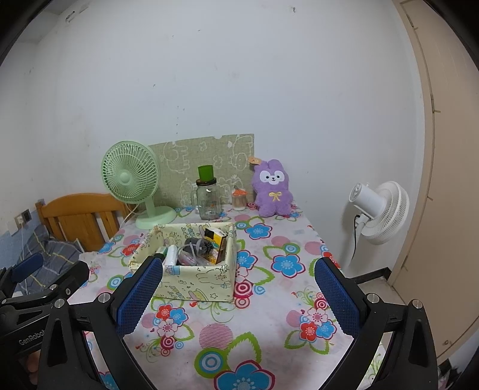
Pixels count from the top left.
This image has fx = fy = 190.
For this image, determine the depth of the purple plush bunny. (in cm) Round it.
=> about 64cm
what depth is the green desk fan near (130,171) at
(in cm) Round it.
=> about 49cm
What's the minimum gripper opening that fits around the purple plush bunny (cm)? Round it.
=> about 12cm
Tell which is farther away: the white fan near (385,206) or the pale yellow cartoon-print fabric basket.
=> the white fan
